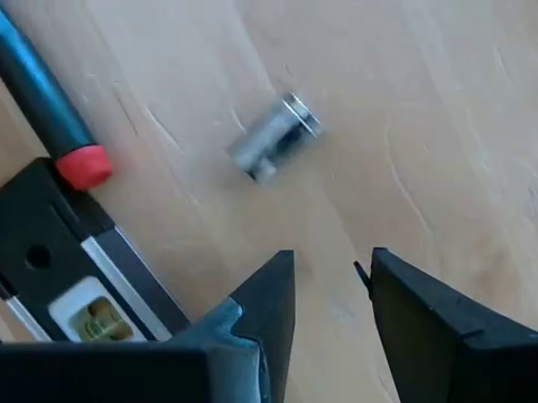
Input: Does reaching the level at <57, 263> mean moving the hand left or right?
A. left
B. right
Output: A.
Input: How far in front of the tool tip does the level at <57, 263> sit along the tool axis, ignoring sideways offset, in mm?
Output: 7 mm
